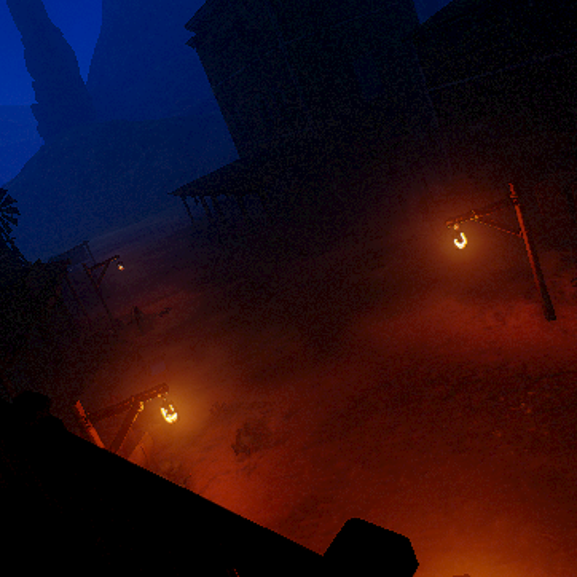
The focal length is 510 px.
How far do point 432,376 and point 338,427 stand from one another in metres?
2.40

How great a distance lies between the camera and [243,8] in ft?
76.9

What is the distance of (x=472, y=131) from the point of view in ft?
60.6

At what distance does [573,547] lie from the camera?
7359 millimetres

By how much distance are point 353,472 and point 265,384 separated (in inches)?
181

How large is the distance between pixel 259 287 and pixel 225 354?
530cm

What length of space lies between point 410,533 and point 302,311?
385 inches

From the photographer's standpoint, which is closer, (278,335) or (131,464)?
(131,464)

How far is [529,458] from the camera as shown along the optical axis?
8874 mm

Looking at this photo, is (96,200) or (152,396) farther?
(96,200)

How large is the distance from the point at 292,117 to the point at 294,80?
2.13 meters

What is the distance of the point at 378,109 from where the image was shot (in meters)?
23.8

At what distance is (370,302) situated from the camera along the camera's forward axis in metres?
16.4

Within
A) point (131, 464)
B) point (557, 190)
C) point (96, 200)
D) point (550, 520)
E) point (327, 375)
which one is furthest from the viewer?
point (96, 200)

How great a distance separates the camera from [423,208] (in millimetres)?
18819

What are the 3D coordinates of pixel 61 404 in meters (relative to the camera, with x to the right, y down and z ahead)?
(-6.63, 3.30, 15.02)

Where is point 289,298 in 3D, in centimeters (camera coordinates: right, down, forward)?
(0, 32, 1909)

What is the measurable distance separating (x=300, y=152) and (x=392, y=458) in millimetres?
17149

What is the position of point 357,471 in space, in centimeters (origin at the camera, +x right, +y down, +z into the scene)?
(128, 337, 1003)

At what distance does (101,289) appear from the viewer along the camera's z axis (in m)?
31.2

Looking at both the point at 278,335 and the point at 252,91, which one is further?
the point at 252,91

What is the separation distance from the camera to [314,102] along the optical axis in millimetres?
23403

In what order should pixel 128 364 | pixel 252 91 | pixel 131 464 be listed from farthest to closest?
1. pixel 252 91
2. pixel 128 364
3. pixel 131 464
